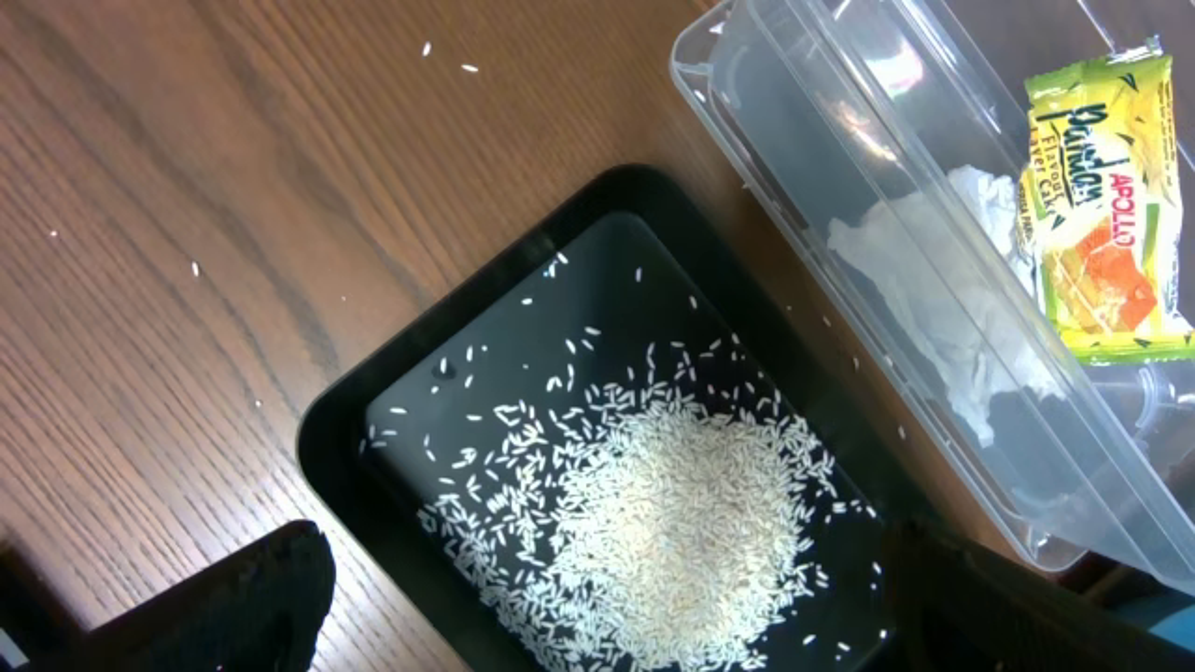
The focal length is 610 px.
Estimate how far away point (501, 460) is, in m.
0.27
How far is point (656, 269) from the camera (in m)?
0.29
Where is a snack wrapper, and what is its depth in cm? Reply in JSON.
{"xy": [1102, 202], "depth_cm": 25.6}
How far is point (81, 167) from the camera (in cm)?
25.8
